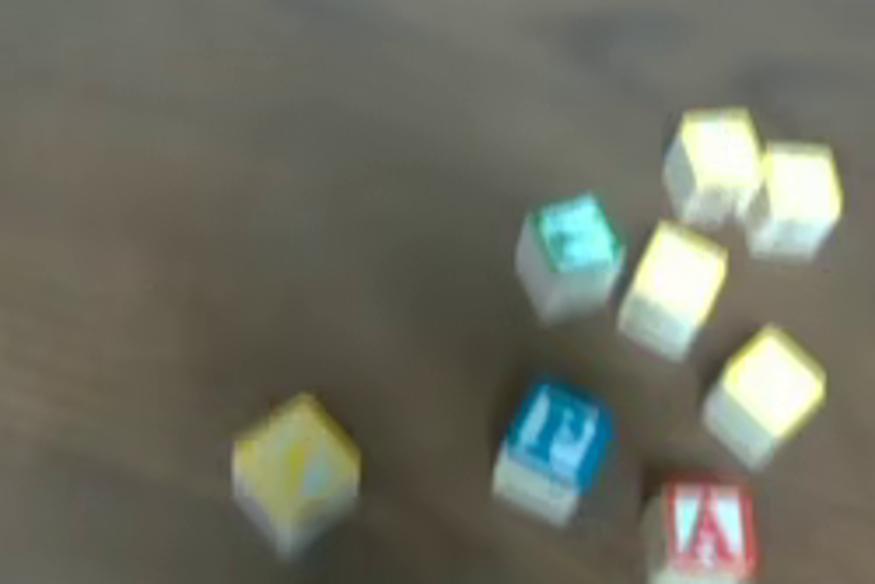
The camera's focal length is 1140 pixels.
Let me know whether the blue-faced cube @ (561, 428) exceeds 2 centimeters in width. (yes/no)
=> Yes
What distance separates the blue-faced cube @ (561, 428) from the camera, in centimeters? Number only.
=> 38.5
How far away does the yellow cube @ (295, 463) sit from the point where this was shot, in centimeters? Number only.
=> 36.0
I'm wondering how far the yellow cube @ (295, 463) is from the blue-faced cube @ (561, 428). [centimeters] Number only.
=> 8.8
